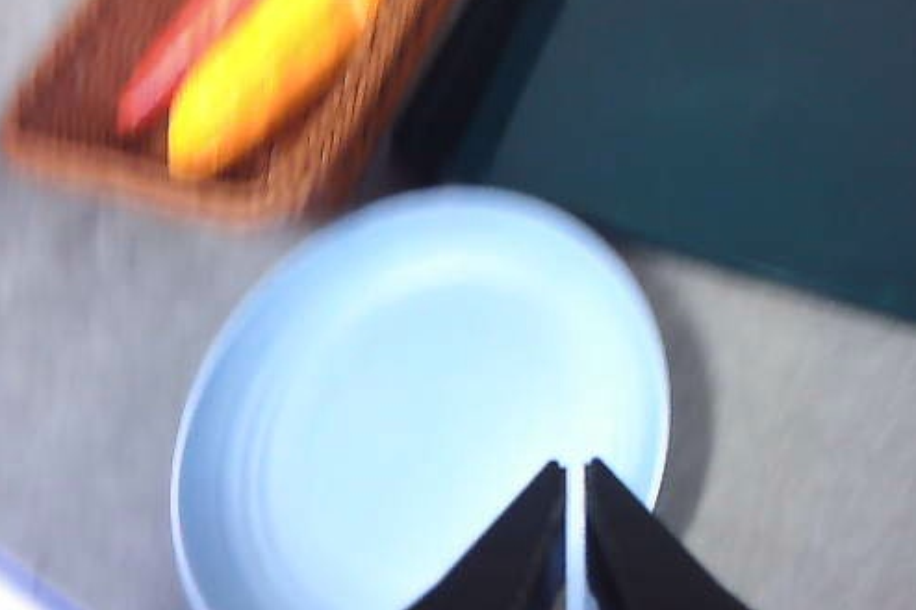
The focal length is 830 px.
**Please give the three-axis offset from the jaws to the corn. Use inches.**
Left 5.2 in / up 1.3 in / forward 11.4 in.

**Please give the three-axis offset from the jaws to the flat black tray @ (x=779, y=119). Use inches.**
Right 3.4 in / up 0.4 in / forward 9.5 in.

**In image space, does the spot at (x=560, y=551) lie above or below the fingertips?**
Below.

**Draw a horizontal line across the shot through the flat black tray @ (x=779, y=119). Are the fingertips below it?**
Yes.

